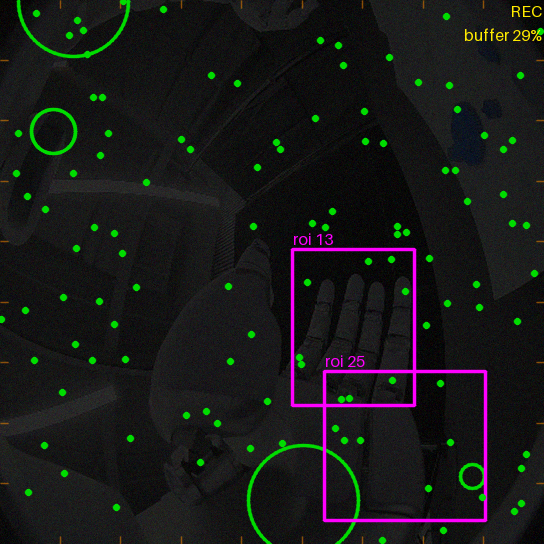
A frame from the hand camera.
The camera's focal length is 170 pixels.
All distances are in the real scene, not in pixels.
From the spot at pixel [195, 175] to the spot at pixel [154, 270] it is 151cm.
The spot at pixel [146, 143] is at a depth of 197cm.
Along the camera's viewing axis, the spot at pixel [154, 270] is 175cm out.
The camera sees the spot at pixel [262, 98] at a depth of 86cm.
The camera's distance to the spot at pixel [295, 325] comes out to 86cm.
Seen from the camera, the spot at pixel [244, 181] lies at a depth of 139cm.
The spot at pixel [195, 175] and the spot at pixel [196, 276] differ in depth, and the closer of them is the spot at pixel [196, 276].
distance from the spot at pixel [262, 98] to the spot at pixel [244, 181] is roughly 61cm
